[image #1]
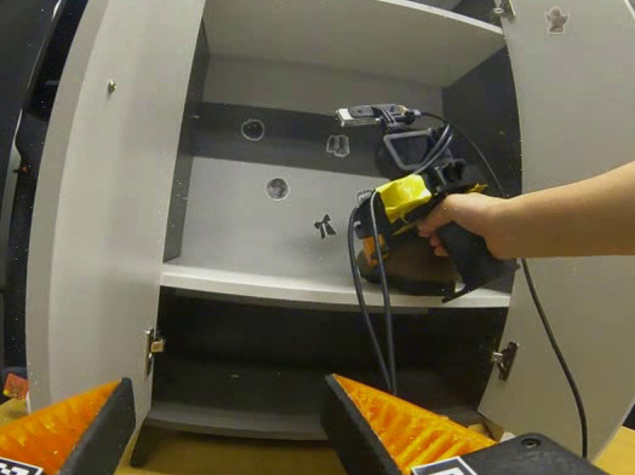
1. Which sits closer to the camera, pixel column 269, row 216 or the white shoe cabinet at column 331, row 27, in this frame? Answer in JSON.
{"result": "white shoe cabinet at column 331, row 27"}
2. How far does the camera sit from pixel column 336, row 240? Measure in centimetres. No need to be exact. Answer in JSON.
{"result_cm": 69}
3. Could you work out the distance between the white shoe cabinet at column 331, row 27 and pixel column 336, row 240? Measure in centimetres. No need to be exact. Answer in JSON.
{"result_cm": 41}
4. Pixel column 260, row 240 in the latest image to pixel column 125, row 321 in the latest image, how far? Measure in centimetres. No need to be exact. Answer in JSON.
{"result_cm": 41}
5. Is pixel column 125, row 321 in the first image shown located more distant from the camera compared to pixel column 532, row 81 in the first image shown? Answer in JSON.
{"result": false}
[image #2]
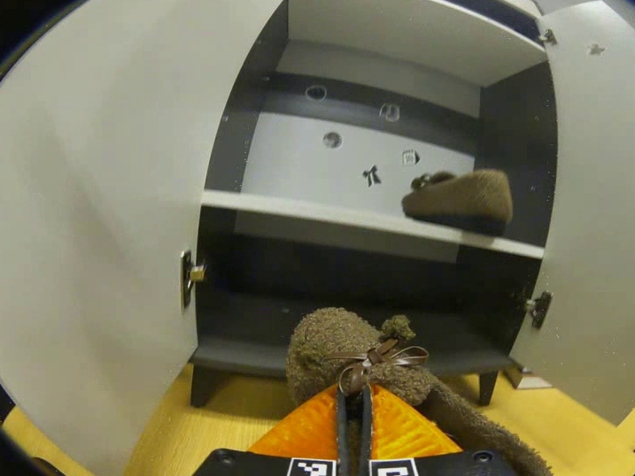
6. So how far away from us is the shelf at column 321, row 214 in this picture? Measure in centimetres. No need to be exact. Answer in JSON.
{"result_cm": 28}
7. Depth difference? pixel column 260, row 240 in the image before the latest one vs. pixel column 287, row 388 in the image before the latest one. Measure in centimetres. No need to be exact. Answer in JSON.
{"result_cm": 15}
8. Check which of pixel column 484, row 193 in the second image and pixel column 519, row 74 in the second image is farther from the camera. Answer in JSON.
{"result": "pixel column 519, row 74 in the second image"}
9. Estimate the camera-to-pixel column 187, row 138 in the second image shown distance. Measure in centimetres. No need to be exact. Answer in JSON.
{"result_cm": 20}
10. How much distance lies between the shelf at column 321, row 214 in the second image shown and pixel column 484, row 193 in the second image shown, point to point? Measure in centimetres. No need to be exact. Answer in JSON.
{"result_cm": 18}
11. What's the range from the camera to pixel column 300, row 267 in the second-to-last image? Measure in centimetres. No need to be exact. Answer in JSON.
{"result_cm": 68}
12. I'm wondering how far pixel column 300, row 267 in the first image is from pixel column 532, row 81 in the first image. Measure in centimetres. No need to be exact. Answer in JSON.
{"result_cm": 51}
